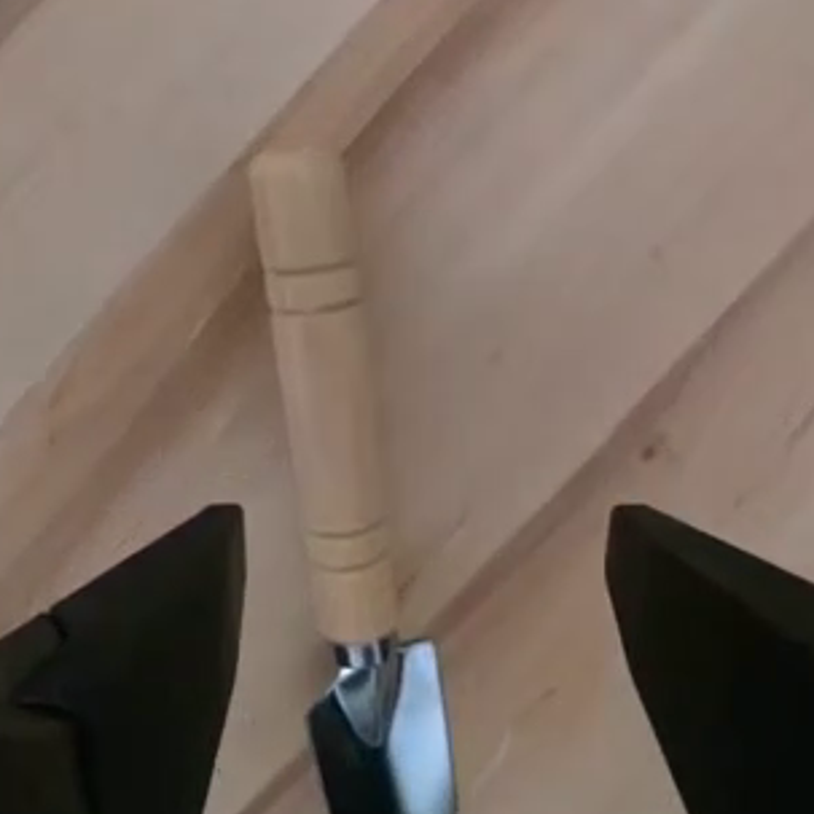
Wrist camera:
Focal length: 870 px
Question: Is the wooden handle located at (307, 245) too big across to fit between gripper fingers set to 1.5 inches?
A) Yes B) No
Answer: B) No

Question: In the image, to move the wooden handle to the trowel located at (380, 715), is the direction down or up?
A) up B) down
Answer: B) down

